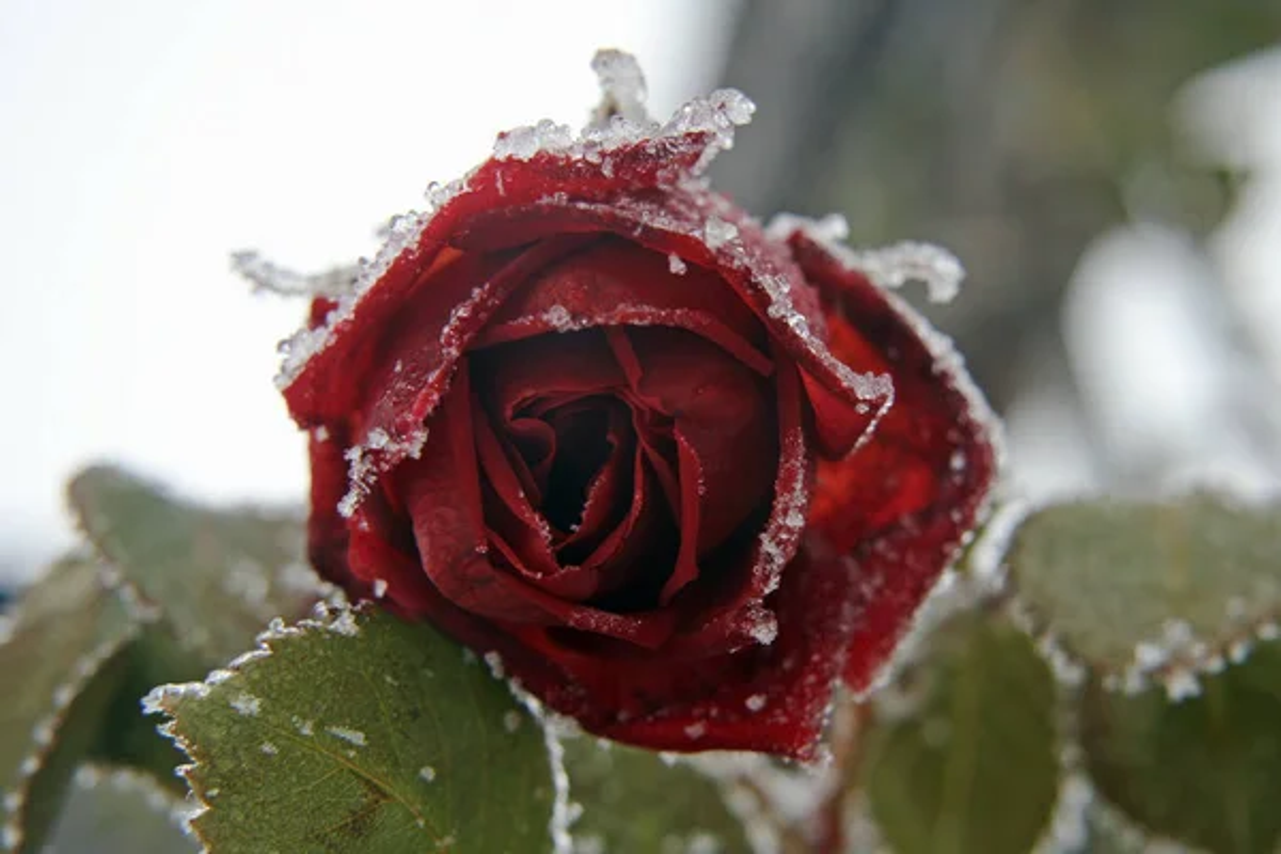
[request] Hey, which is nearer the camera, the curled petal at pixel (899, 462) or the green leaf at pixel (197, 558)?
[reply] The curled petal
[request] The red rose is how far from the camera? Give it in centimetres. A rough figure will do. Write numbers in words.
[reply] Fourteen centimetres
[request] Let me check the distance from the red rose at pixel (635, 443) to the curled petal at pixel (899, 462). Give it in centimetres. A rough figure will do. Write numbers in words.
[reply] Three centimetres
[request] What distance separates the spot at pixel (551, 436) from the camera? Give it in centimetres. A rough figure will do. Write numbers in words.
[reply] Fourteen centimetres
